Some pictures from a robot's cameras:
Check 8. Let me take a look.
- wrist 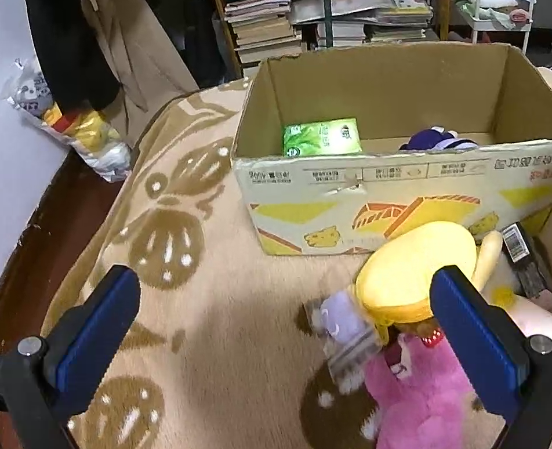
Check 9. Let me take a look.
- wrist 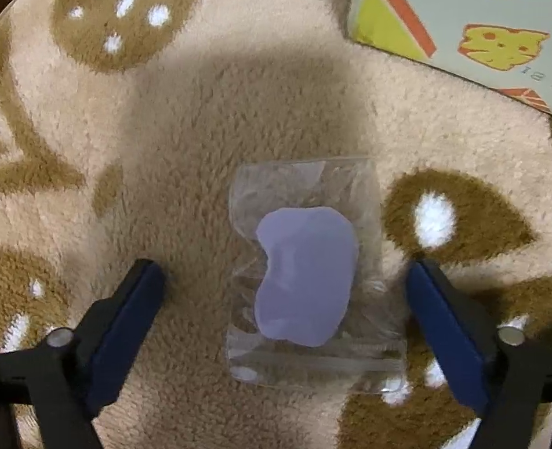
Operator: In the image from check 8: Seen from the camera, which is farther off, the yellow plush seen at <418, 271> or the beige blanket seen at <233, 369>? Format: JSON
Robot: {"answer": "beige blanket"}
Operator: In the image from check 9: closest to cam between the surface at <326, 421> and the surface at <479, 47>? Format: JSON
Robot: {"answer": "surface at <479, 47>"}
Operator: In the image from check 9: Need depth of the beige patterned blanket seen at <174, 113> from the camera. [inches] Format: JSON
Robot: {"answer_in": 5.1}
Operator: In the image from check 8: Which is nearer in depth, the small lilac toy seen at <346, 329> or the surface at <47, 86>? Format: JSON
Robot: {"answer": "small lilac toy seen at <346, 329>"}
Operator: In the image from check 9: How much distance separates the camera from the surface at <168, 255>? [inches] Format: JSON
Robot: {"answer_in": 4.8}
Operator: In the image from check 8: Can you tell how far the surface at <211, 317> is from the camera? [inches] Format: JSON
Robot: {"answer_in": 11.7}
